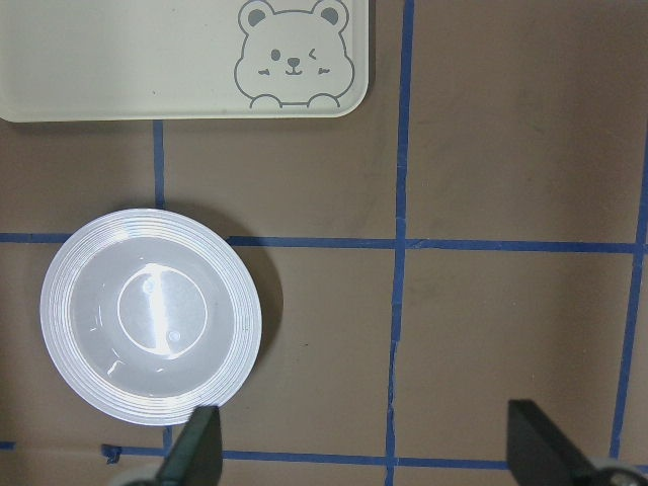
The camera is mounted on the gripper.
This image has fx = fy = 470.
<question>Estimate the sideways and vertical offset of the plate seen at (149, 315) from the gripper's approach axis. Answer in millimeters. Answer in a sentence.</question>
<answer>Move the gripper 199 millimeters left and 55 millimeters down.</answer>
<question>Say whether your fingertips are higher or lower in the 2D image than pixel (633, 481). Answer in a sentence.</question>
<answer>In the 2D image, the fingertips appear higher than pixel (633, 481).</answer>
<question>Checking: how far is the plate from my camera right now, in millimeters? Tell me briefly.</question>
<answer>495 millimeters or so.</answer>
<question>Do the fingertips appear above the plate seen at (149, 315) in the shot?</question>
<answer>No.</answer>
